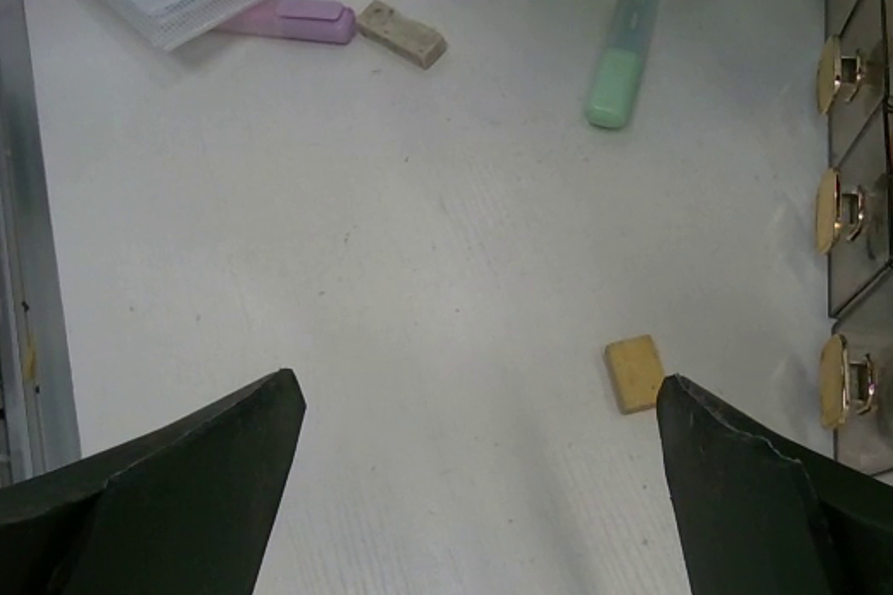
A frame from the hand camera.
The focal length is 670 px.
> Using only one horizontal arrow key, which one, left or right, walks a crosshair from the beige eraser at pixel <403, 36> onto the green marker at pixel <623, 54>?
Right.
> Which side of the beige eraser at pixel <403, 36>, right or left in the camera view, faces away from the green marker at pixel <623, 54>?
Left.
> To move the lilac marker at pixel <292, 19> toward the frame edge it is already nearest, should the wrist yaw right or left?
Right.
> If each half of the frame held a separate inventory, which half's inventory, right or left, would be missing the tan eraser at pixel <636, 372>?
Left.
> If only the right half of the picture were blacked out, would the tan eraser at pixel <636, 372> be mostly blacked out too?
Yes.
